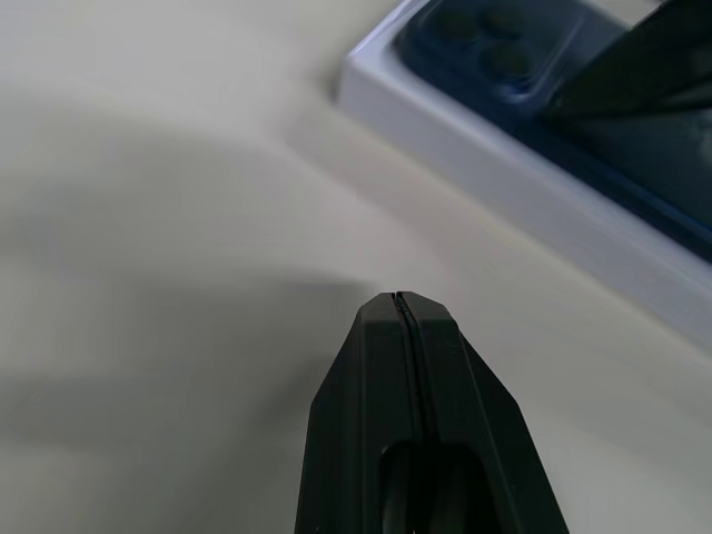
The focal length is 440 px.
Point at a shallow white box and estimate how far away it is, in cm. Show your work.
Pixel: (491, 166)
Edge pixels: (367, 38), (684, 334)
Apparent size = sqrt((684 - 367)**2 + (334 - 38)**2) = 434 px
Physical size ~ 12.2 cm
Distance from the camera = focal length * physical size / apparent size = 440 * 12.2 / 434 = 12.4 cm
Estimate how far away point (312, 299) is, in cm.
10.4
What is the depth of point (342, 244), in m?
0.113
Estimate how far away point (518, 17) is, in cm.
12.3
